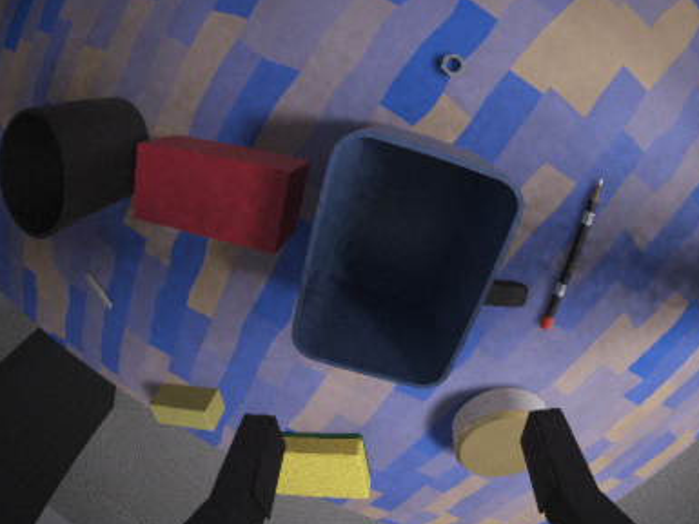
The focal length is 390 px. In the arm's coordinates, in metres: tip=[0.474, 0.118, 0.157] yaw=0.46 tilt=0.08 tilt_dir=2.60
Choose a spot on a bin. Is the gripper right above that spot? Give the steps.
Bin: pixel (402, 254)
Where the gripper would land: (410, 236)
Offset right in the image ≈ -0.005 m
Offset up in the image ≈ -0.013 m
Image right, in the arm's axes = (cos(yaw), sin(yaw)) = (cos(0.46), sin(0.46)) = (0.896, 0.444)
Image up, in the arm's axes = (-sin(yaw), cos(yaw)) = (-0.444, 0.896)
Move = offset right × image right + offset up × image up = -0.005 × (0.896, 0.444) + (-0.013) × (-0.444, 0.896) = (0.001, -0.014) m
New position = tip + move = (0.474, 0.118) + (0.001, -0.014) = (0.475, 0.104) m
Distance to move = √(0.001² + (-0.014)²) = 0.014 m
Lined up (within 0.02 m)? 0.014 < 0.02, so yes
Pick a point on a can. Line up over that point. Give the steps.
Can: pixel (492, 432)
Where the gripper would land: (410, 236)
Offset right in the image ≈ 0.065 m
Offset up in the image ≈ -0.146 m
Image right, in the arm's axes = (cos(yaw), sin(yaw)) = (cos(0.46), sin(0.46)) = (0.896, 0.444)
Image up, in the arm's axes = (-sin(yaw), cos(yaw)) = (-0.444, 0.896)
Move = offset right × image right + offset up × image up = 0.065 × (0.896, 0.444) + (-0.146) × (-0.444, 0.896) = (0.123, -0.102) m
New position = tip + move = (0.474, 0.118) + (0.123, -0.102) = (0.597, 0.016) m
Distance to move = √(0.123² + (-0.102)²) = 0.160 m
Already lined up (within 0.02 m)? 0.160 ≥ 0.02, so no
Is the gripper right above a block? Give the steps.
Block: pixel (220, 191)
Where the gripper would land: (410, 236)
Offset right in the image ≈ -0.103 m
Offset up in the image ≈ 0.043 m
Image right, in the arm's axes = (cos(yaw), sin(yaw)) = (cos(0.46), sin(0.46)) = (0.896, 0.444)
Image up, in the arm's axes = (-sin(yaw), cos(yaw)) = (-0.444, 0.896)
Move = offset right × image right + offset up × image up = -0.103 × (0.896, 0.444) + 0.043 × (-0.444, 0.896) = (-0.111, -0.007) m
New position = tip + move = (0.474, 0.118) + (-0.111, -0.007) = (0.363, 0.111) m
Distance to move = √((-0.111)² + (-0.007)²) = 0.111 m
Lined up (within 0.02 m)? 0.111 ≥ 0.02, so no
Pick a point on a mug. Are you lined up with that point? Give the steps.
Mug: pixel (88, 155)
Where the gripper would land: (410, 236)
Offset right in the image ≈ -0.182 m
Offset up in the image ≈ 0.081 m
Image right, in the arm's axes = (cos(yaw), sin(yaw)) = (cos(0.46), sin(0.46)) = (0.896, 0.444)
Image up, in the arm's axes = (-sin(yaw), cos(yaw)) = (-0.444, 0.896)
Move = offset right × image right + offset up × image up = -0.182 × (0.896, 0.444) + 0.081 × (-0.444, 0.896) = (-0.199, -0.008) m
New position = tip + move = (0.474, 0.118) + (-0.199, -0.008) = (0.275, 0.110) m
Distance to move = √((-0.199)² + (-0.008)²) = 0.199 m
Lined up (within 0.02 m)? 0.199 ≥ 0.02, so no
